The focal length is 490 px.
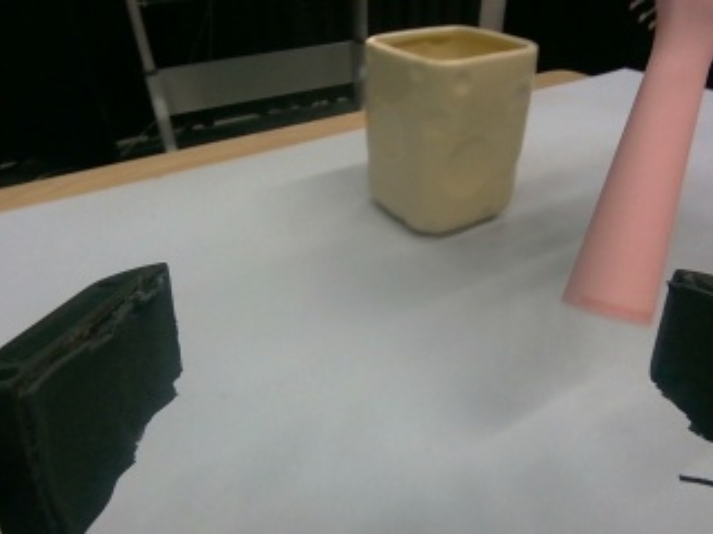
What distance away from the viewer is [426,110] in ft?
0.872

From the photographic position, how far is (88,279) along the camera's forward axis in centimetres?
29.4

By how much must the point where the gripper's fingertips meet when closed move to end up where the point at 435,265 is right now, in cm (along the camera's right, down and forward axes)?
(3.6, -0.8, 18.1)

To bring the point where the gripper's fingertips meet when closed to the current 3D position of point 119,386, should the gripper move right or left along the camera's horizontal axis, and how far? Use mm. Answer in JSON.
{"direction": "left", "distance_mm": 47}

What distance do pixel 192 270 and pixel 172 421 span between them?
11.1 centimetres

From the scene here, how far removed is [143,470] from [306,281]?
0.428ft

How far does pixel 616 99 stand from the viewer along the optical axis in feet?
1.747

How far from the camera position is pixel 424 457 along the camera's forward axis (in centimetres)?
19.2

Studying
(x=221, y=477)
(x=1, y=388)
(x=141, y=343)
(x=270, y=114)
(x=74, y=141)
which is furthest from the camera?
(x=270, y=114)

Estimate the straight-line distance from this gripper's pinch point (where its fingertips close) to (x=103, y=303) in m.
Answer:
0.065

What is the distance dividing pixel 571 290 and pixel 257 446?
0.136 m

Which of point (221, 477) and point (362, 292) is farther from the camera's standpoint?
point (362, 292)

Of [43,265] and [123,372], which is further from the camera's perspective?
[43,265]

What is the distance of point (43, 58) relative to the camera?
1397 millimetres

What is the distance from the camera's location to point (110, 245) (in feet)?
1.058

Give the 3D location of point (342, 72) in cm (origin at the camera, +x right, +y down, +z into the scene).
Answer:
(-5.3, -73.6, 182.6)

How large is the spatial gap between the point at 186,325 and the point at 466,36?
255 mm

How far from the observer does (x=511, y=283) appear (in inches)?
10.95

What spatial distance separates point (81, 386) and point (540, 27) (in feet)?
4.502

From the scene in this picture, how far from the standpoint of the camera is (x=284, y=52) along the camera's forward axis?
5.563 feet

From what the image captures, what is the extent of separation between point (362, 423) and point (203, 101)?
1.679m

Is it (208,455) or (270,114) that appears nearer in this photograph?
(208,455)

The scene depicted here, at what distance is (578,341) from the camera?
240 millimetres

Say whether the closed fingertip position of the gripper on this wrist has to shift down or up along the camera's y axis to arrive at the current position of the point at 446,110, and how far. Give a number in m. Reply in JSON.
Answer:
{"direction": "up", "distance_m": 0.093}

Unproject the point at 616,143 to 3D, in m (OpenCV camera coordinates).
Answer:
(0.238, -0.113, 0.434)

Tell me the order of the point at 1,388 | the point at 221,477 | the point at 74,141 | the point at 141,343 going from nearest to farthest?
the point at 1,388 < the point at 141,343 < the point at 221,477 < the point at 74,141

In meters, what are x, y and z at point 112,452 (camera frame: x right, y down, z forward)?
(-0.034, 0.026, 0.069)
